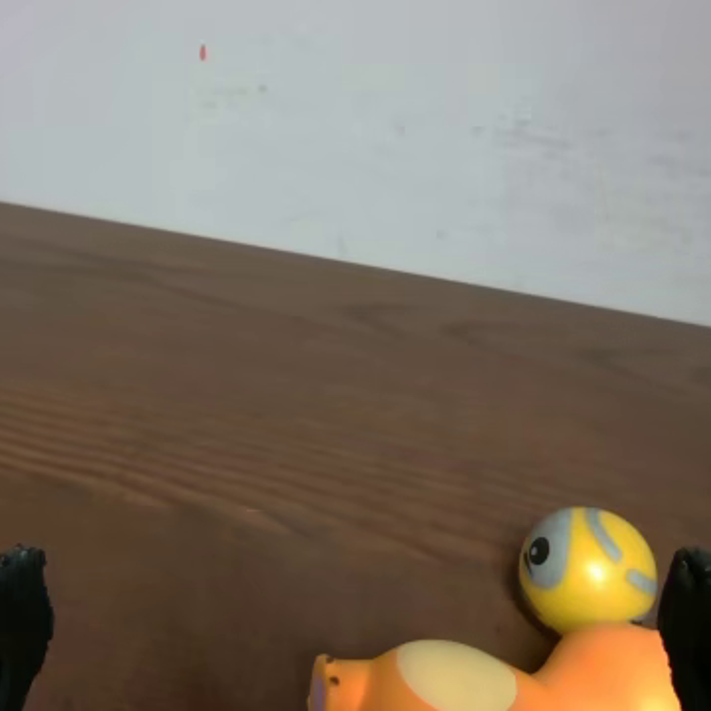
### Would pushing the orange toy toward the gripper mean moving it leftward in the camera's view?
Yes.

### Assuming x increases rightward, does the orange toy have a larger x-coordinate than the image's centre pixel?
Yes.

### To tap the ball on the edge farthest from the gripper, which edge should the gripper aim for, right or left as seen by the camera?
Right.

